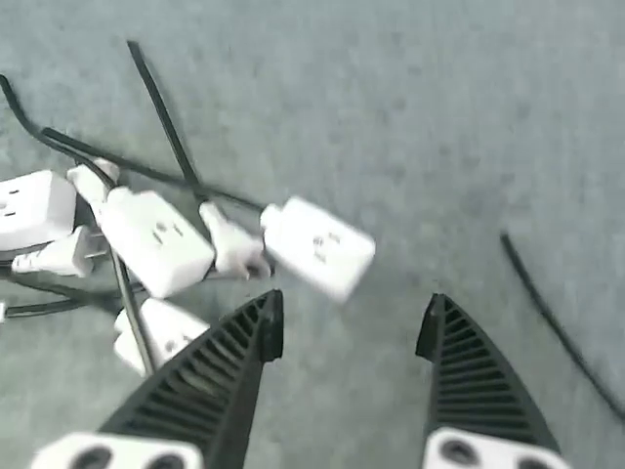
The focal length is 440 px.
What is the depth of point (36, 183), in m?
0.215
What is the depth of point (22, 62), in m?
0.279
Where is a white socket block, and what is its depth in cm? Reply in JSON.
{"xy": [170, 258], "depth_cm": 19.8}
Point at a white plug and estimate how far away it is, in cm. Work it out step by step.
Pixel: (326, 251)
Edge pixels: (294, 271), (331, 215)
Apparent size = √((331 − 294)² + (271 − 215)²) = 67 px
True size ≈ 3.3 cm
Distance from the camera = focal length × true size / apparent size = 440 × 3.3 / 67 = 21.7 cm
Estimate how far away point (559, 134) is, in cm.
26.2
